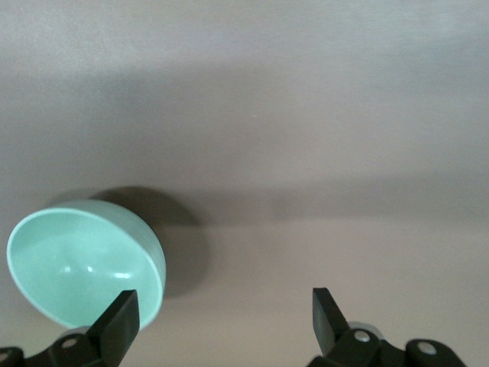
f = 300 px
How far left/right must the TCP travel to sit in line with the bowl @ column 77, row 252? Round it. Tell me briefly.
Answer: About 15 cm to the left.
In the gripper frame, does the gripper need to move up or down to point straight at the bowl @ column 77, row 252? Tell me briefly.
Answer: Move down.
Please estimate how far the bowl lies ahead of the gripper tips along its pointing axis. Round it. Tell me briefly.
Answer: Estimated 12 cm.
